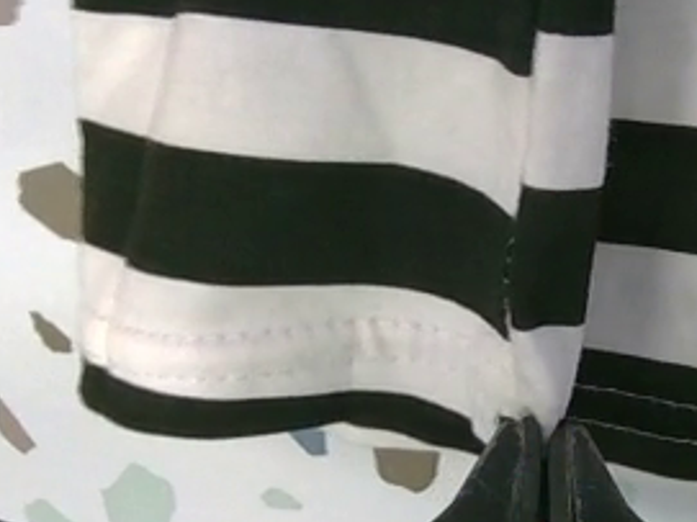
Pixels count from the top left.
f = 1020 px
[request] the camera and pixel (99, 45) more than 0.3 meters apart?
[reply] Nope
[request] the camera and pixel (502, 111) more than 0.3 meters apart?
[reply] Nope
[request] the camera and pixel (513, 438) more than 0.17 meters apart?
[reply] Nope
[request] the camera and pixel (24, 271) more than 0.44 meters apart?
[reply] Nope
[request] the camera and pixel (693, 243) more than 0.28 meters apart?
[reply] Nope
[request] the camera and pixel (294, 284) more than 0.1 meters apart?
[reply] Yep
